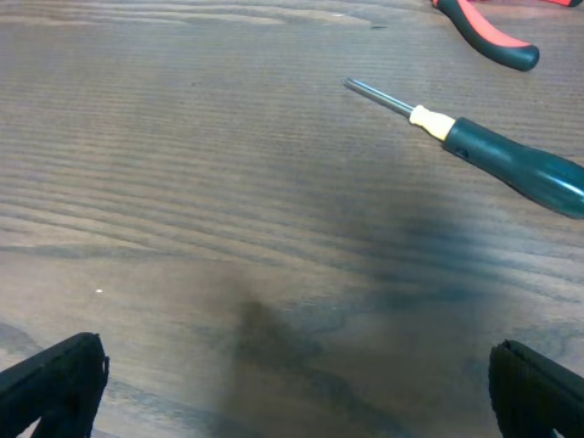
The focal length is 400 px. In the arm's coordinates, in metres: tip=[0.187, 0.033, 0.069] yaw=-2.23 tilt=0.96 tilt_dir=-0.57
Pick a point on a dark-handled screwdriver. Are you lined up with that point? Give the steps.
Dark-handled screwdriver: at (544, 175)
Spot straight below the gripper: (322, 392)
Gap right in the image ≈ 0.105 m
Gap up in the image ≈ 0.089 m
Image right, in the arm's axes = (cos(yaw), sin(yaw)) = (cos(-2.23), sin(-2.23)) = (-0.612, -0.790)
Image up, in the arm's axes = (-sin(yaw), cos(yaw)) = (0.790, -0.612)
Move = gap right * image right + gap up * image up = 0.105 * (-0.612, -0.790) + 0.089 * (0.790, -0.612) = (0.006, -0.137) m
New position = tip + move = (0.187, 0.033) + (0.006, -0.137) = (0.193, -0.104) m
Length of the move = sqrt(0.006^2 + (-0.137)^2) = 0.137 m
Lined up (within 0.02 m)? 0.137 >= 0.02, so no
